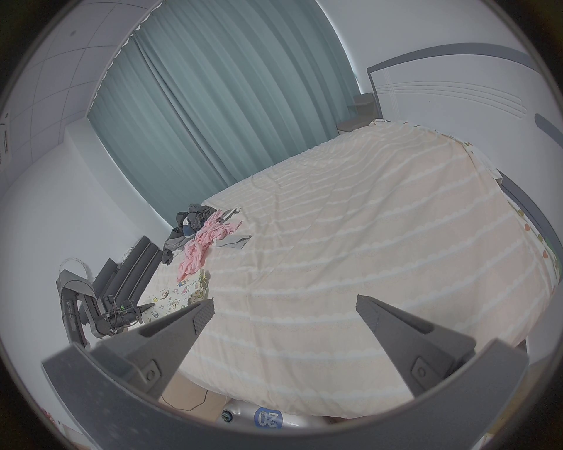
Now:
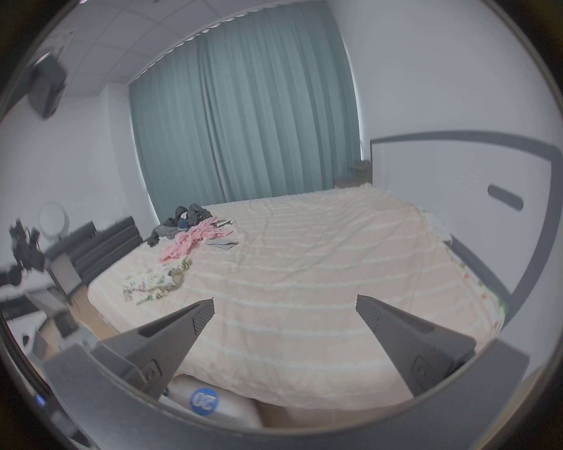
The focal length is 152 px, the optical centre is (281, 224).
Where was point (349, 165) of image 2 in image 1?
[349, 104]
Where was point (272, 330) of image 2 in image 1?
[322, 356]
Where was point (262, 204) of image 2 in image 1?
[266, 177]
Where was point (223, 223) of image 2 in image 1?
[229, 214]
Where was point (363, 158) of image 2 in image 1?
[363, 92]
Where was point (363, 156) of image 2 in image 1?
[362, 90]
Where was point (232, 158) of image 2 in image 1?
[217, 138]
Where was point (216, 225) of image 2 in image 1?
[223, 219]
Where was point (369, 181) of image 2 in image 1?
[379, 116]
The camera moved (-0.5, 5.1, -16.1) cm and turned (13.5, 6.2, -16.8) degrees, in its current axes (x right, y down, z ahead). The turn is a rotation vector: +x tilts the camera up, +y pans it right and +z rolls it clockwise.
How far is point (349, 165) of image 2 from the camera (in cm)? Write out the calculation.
Match in image 1: (349, 104)
Lens distortion: too large to triangulate
Depth by eye ≈ 167.7 cm
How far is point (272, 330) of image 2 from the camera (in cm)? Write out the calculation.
Match in image 1: (322, 356)
Lens distortion: too large to triangulate
Depth by eye ≈ 32.9 cm
